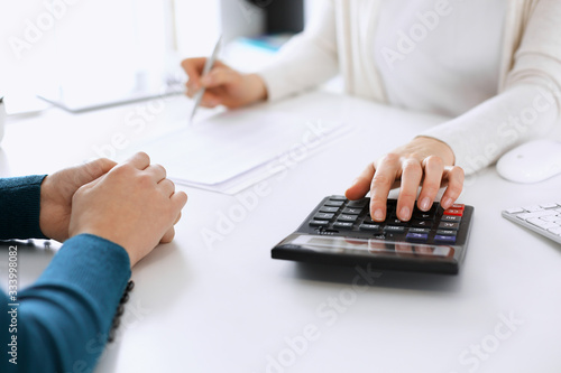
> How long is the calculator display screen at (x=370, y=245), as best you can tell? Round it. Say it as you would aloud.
thirteen centimetres
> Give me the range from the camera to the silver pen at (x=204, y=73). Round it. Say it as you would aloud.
one hundred sixteen centimetres
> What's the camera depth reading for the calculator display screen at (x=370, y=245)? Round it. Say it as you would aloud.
seventy-one centimetres
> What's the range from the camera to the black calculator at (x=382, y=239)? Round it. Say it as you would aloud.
seventy-two centimetres
